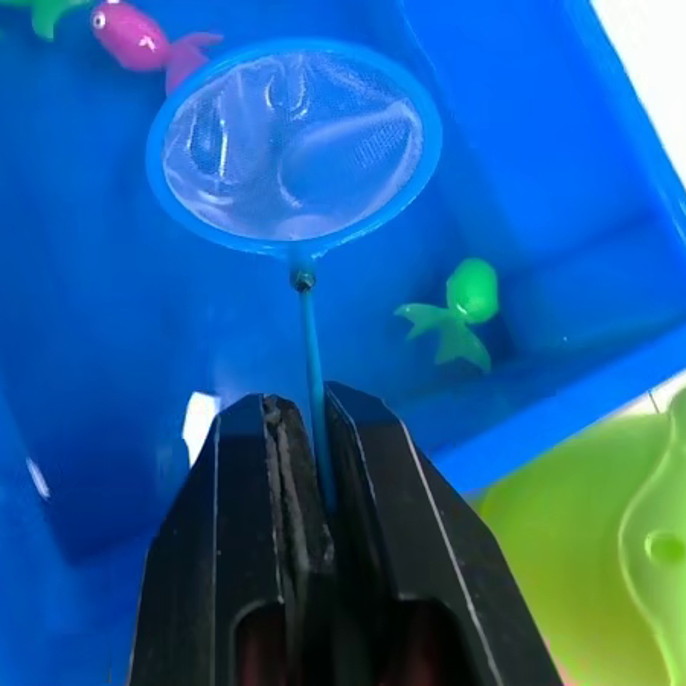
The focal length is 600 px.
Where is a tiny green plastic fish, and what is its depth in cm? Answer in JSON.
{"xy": [473, 285], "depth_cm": 19.0}
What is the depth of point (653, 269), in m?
0.166
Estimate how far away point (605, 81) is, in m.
0.161
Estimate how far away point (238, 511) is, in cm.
6.4
